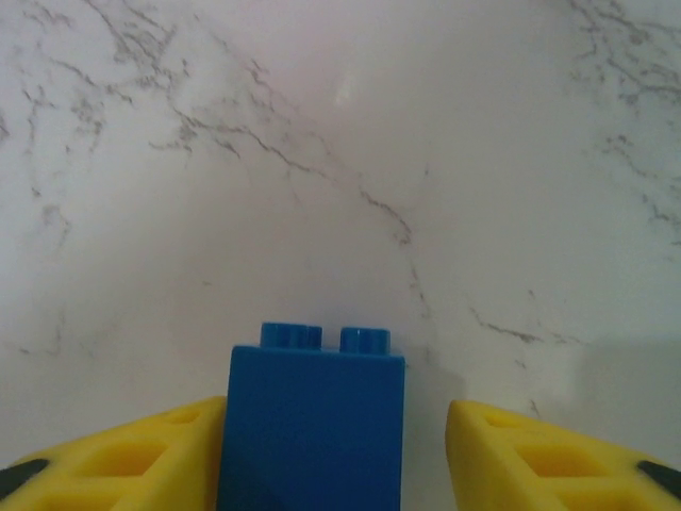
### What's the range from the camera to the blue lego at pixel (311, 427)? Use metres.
0.073 m

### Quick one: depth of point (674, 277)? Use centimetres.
9.7 cm

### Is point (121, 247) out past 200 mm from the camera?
No

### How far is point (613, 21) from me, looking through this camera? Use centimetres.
11.0 cm

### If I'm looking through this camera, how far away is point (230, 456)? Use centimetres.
7.4 cm

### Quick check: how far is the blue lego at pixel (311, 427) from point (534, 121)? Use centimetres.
9.3 cm

